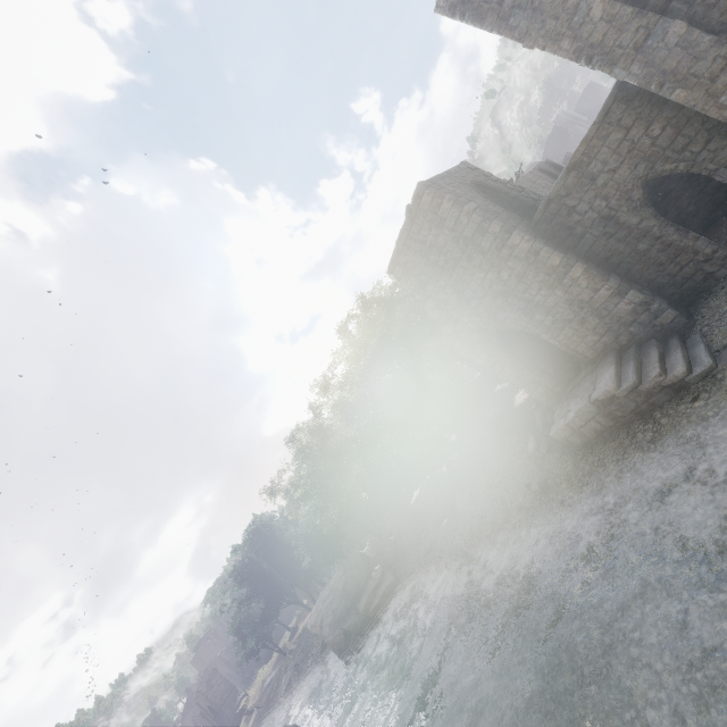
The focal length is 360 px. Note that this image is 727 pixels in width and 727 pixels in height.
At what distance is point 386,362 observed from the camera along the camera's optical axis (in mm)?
21250

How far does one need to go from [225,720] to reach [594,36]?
2906 inches

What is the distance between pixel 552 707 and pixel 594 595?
3.12m

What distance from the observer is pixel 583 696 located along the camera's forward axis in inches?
365

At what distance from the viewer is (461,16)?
36.3 ft

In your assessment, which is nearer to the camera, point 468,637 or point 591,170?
point 591,170

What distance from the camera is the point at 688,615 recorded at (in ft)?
26.7

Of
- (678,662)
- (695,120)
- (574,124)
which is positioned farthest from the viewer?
(574,124)

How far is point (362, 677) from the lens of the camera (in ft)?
76.7

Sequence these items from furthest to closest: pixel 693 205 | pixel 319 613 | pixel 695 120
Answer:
pixel 319 613 > pixel 693 205 > pixel 695 120

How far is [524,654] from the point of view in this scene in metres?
11.9

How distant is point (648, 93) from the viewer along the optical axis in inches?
426

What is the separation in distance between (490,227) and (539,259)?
86.2 inches

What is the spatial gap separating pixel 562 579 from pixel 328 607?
2319 cm

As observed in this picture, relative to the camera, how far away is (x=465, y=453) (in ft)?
88.1

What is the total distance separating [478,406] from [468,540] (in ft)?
56.7

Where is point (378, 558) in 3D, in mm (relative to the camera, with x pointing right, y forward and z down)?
(1287, 30500, 16346)

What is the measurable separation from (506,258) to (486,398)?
69.7 ft

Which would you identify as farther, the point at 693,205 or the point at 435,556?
the point at 435,556

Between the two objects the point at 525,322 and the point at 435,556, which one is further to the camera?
the point at 435,556

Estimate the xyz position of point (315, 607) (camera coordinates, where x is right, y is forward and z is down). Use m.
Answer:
(-4.01, 30.22, 20.26)

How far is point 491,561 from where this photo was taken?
16453mm

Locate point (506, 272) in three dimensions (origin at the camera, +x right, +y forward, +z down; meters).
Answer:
(5.70, 14.54, -3.66)
